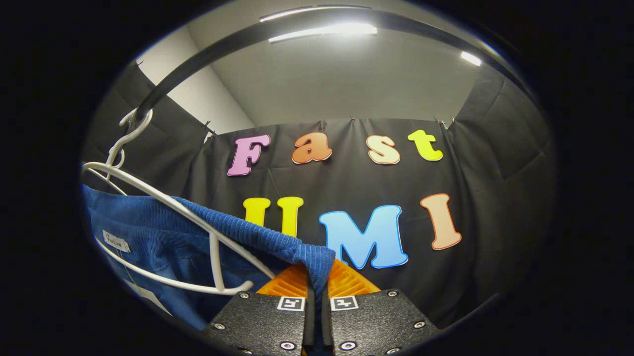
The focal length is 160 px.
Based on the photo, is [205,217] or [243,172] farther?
[243,172]

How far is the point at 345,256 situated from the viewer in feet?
1.85

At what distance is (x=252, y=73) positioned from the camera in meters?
1.53

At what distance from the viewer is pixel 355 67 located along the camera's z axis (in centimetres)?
146.8

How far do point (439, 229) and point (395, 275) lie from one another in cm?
28.4

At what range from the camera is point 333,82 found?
5.694ft

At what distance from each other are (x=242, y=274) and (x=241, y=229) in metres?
0.07

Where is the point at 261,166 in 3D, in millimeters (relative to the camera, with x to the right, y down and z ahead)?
(-323, -98, 873)

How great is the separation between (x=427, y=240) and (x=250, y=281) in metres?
0.67

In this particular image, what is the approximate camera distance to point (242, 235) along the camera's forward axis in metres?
0.11

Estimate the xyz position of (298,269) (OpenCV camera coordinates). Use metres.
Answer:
(-0.016, 0.080, 0.109)

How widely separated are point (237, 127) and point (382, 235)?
99.13 inches

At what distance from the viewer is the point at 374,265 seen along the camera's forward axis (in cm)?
51.8

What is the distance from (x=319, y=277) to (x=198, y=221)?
110mm

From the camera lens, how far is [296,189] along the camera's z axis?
77.3 cm

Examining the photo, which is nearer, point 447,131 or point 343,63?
point 447,131

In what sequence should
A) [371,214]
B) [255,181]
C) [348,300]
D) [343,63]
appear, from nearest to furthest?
[348,300]
[371,214]
[255,181]
[343,63]

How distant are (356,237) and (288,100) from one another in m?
2.27

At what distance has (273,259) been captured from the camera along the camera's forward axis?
0.398 feet

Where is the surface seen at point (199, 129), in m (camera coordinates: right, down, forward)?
(-0.979, -0.488, 0.985)

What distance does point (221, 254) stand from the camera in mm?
121

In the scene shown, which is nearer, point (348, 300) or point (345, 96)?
point (348, 300)

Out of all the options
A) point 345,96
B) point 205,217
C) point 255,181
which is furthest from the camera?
point 345,96
